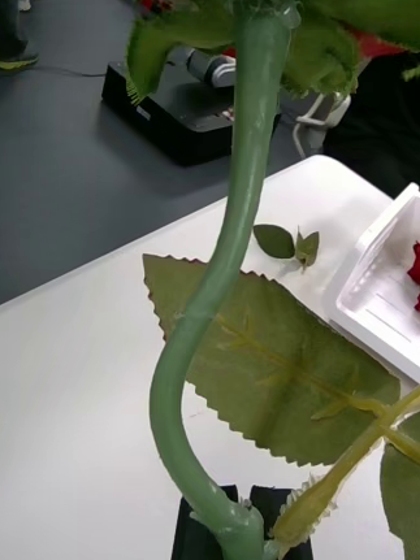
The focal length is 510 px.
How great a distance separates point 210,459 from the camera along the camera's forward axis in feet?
1.589

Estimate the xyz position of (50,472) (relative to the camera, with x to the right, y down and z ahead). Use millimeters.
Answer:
(-129, 156, 433)

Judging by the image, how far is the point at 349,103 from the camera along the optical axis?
1468mm

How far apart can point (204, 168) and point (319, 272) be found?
62.40 inches

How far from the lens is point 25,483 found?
1.383 ft

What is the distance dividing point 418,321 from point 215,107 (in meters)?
1.788

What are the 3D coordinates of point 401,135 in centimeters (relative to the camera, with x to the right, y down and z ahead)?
(54.2, -41.0, 139.0)

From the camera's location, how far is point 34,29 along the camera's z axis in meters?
2.647

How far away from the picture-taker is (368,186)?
0.983 m

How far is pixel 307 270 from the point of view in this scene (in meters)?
0.732

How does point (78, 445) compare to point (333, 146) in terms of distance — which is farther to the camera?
point (333, 146)

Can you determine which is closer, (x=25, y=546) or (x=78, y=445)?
(x=25, y=546)

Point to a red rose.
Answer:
(229,378)

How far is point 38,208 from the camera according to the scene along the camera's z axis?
1.735 meters

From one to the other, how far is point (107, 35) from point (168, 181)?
1356 millimetres

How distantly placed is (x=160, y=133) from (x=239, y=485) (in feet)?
6.246

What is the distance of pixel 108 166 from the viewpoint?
2019 mm
